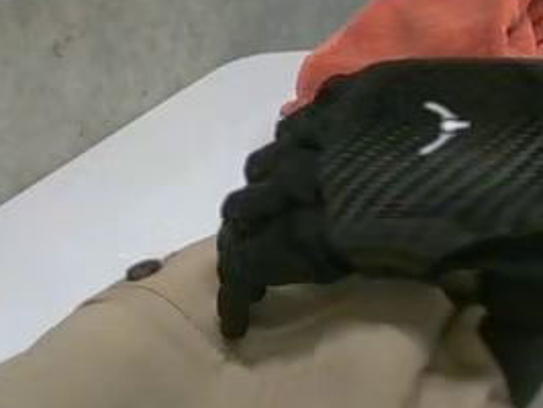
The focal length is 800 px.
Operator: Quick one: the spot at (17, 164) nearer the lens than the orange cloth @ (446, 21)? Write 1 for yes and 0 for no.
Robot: 0
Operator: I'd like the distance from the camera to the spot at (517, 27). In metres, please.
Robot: It's 0.598 metres away.
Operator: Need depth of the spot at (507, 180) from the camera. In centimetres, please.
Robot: 24.6 centimetres.
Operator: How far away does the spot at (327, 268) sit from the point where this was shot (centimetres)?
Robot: The depth is 27.3 centimetres.
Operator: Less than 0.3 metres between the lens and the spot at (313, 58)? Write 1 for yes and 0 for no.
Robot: 0
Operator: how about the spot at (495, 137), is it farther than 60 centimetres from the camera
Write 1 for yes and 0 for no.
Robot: 0
